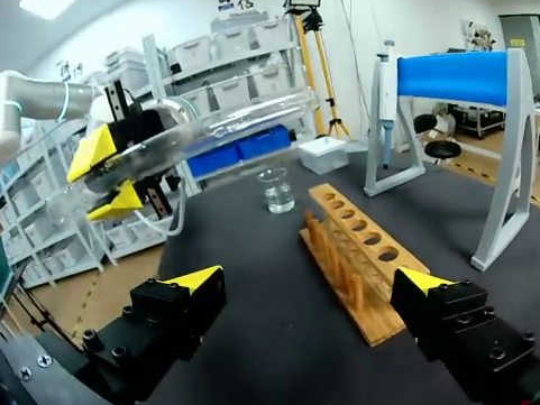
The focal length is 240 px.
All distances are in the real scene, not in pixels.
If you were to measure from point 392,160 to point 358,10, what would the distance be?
8.577ft

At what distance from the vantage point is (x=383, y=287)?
249 mm

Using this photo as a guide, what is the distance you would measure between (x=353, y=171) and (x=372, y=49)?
8.218 ft

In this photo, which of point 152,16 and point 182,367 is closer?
point 182,367

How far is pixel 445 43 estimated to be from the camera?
7.232 feet

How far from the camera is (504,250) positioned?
0.206 meters

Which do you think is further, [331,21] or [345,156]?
[331,21]

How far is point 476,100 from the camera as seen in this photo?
0.608 feet

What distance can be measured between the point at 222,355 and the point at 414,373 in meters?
0.219

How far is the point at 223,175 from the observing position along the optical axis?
225.0 centimetres

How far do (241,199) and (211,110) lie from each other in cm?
134.0

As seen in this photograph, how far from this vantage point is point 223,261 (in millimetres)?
421

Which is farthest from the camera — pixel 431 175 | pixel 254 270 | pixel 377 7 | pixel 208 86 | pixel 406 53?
pixel 406 53

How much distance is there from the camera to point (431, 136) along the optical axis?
1.875 m

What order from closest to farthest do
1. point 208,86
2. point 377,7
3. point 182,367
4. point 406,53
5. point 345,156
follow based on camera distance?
point 182,367
point 345,156
point 208,86
point 377,7
point 406,53

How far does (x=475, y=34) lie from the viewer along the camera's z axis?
2.124 metres

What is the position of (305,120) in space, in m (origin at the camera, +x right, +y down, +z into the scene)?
(0.346, -0.823, 2.260)

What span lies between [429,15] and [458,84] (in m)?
3.684

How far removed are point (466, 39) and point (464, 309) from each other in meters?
4.659

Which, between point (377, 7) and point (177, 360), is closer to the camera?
point (177, 360)

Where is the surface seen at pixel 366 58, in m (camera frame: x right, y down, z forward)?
(1.062, -1.670, 2.206)

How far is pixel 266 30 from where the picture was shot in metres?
1.523

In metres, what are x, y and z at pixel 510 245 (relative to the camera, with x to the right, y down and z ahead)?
(0.343, 0.073, 0.206)
